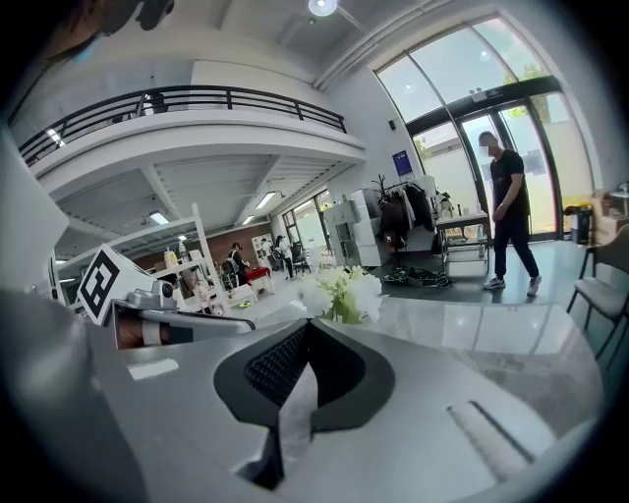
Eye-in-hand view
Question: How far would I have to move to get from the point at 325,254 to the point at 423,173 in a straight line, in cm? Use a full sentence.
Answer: The estimated distance from the point at 423,173 to the point at 325,254 is 346.4 centimeters.

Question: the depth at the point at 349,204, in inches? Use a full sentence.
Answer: From where the picture was taken, the point at 349,204 is about 129.4 inches away.

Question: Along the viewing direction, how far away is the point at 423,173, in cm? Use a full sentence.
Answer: The distance from the camera to the point at 423,173 is 235.0 centimeters.

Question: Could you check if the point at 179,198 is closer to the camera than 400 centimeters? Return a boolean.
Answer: True

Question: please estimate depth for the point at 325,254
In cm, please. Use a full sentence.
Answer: The estimated depth of the point at 325,254 from the camera is 482.6 centimeters.

